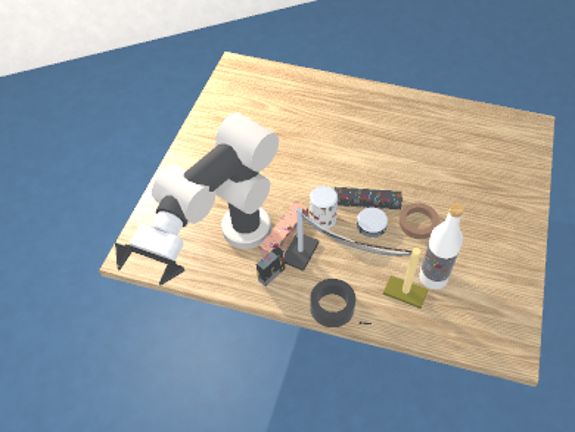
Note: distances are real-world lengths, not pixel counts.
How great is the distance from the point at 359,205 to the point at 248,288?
0.40 m

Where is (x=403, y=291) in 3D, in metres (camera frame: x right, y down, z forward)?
(0.296, 0.192, 1.481)

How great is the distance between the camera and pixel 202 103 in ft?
6.37

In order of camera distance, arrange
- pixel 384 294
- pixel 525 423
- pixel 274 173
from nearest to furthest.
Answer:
pixel 384 294 < pixel 274 173 < pixel 525 423

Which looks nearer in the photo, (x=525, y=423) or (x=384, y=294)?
(x=384, y=294)

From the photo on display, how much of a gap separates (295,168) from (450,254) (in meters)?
0.58

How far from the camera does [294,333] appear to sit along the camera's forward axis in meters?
2.37

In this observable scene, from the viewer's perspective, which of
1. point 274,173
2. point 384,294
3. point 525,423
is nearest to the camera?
point 384,294

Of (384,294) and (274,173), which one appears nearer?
(384,294)

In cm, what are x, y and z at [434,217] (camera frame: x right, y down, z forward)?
(40.8, 0.4, 161.3)

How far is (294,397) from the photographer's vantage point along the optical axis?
2217mm

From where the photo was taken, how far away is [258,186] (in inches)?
56.78

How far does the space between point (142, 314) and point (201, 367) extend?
35.2cm

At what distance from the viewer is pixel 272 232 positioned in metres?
1.58

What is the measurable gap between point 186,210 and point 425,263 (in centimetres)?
59.9

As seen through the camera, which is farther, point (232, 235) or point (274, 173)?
point (274, 173)

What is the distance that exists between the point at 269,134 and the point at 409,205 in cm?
50.2

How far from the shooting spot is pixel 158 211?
4.552 feet

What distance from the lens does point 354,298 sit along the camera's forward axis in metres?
1.44

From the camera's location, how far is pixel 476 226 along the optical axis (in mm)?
1620

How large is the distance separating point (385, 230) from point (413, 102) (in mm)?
539

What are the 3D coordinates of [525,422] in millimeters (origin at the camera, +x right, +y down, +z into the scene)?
(891, 773, 2124)

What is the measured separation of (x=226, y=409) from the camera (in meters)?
2.20
